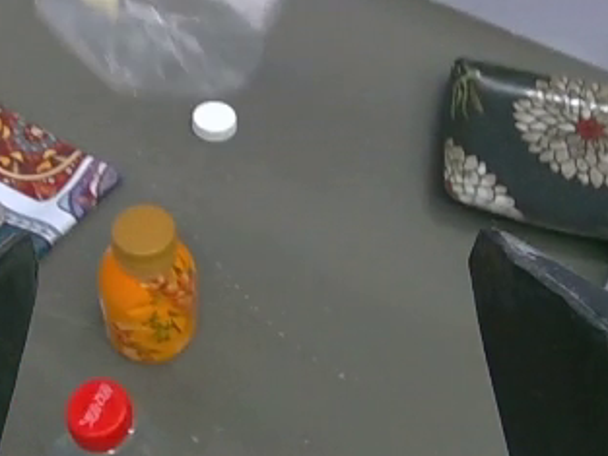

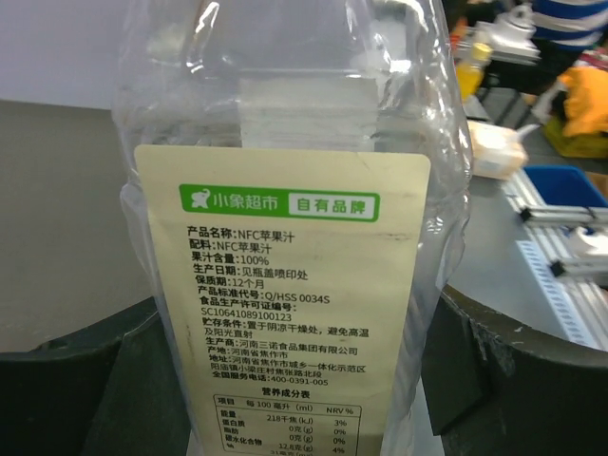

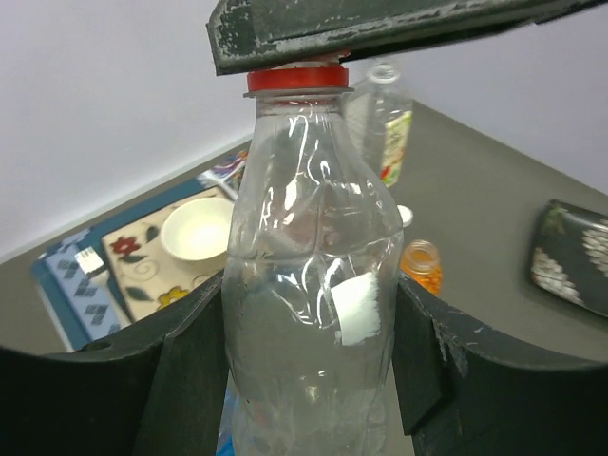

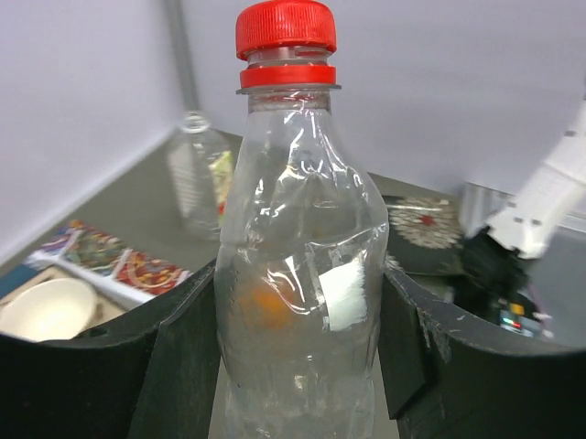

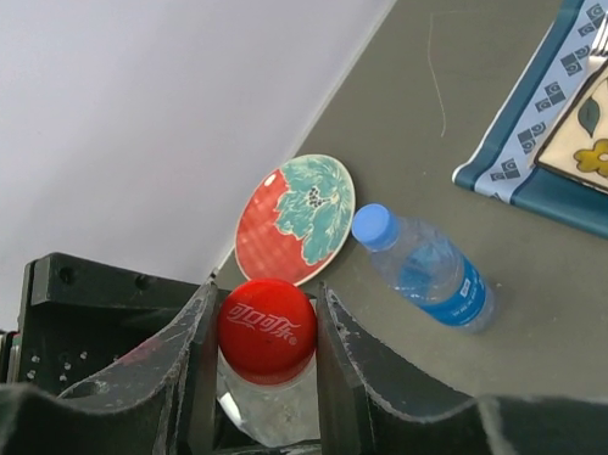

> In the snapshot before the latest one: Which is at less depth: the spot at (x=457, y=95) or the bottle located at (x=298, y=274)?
The bottle located at (x=298, y=274).
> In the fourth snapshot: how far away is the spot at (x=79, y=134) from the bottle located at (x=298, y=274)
77.1cm.
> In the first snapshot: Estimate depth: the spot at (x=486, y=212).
65.4cm.
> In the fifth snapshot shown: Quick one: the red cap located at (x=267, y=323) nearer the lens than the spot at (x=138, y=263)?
Yes.
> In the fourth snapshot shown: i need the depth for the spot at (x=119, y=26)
71.8cm.
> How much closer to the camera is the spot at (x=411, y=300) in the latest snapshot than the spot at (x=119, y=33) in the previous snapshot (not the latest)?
28.5cm.
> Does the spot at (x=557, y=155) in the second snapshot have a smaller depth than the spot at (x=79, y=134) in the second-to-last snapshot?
No.
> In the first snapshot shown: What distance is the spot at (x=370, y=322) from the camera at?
57.9cm.
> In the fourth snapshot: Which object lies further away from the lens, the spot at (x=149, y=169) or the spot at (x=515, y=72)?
The spot at (x=149, y=169).
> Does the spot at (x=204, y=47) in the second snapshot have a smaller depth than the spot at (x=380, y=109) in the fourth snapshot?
Yes.
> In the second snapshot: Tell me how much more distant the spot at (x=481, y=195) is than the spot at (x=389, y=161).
70.0cm.
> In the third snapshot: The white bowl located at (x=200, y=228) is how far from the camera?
56.3cm.
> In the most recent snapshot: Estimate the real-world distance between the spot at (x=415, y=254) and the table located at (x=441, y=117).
32.9cm.
